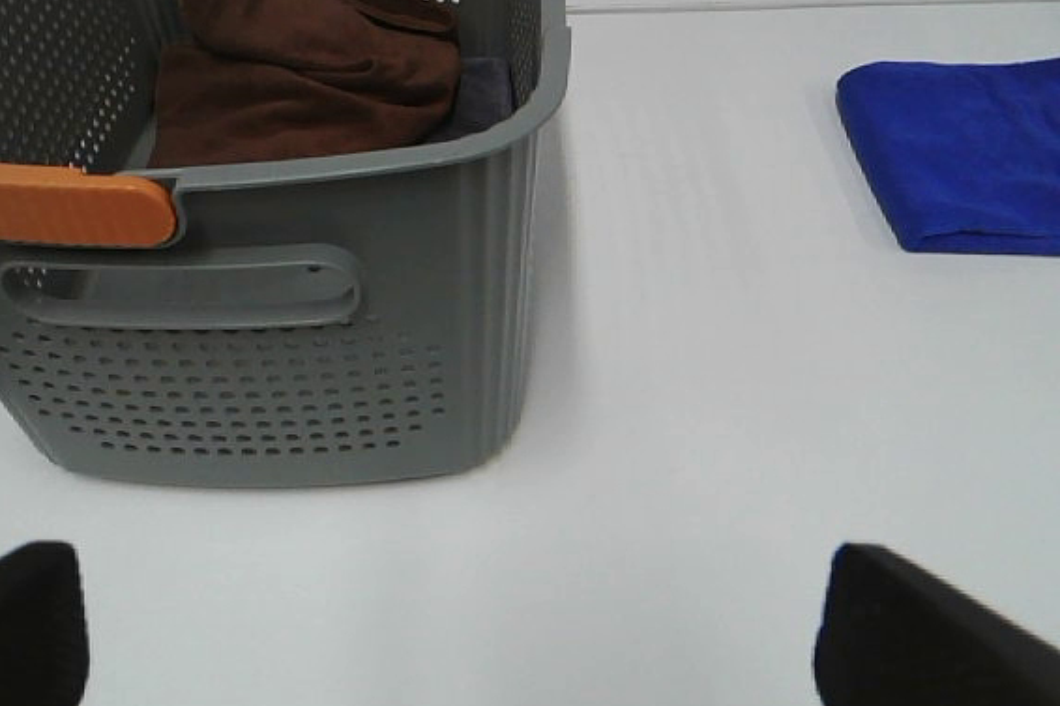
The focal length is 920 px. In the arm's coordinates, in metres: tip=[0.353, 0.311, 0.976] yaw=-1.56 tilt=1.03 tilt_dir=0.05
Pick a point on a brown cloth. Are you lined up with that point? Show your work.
Brown cloth: pixel (313, 58)
Where the gripper would land if lowered straight down: below the image
Error right in the image ≈ -0.086 m
Error up in the image ≈ 0.398 m
Image right, in the arm's axes = (cos(yaw), sin(yaw)) = (cos(-1.56), sin(-1.56)) = (0.011, -1.000)
Image up, in the arm's axes = (-sin(yaw), cos(yaw)) = (1.000, 0.011)
Move = error right × image right + error up × image up = -0.086 × (0.011, -1.000) + 0.398 × (1.000, 0.011) = (0.397, 0.090) m
Target = tip + move = (0.353, 0.311) + (0.397, 0.090) = (0.750, 0.401) m
Distance to move = √(0.397² + 0.090²) = 0.407 m
Lined up (within 0.02 m)? 0.407 ≥ 0.02, so no
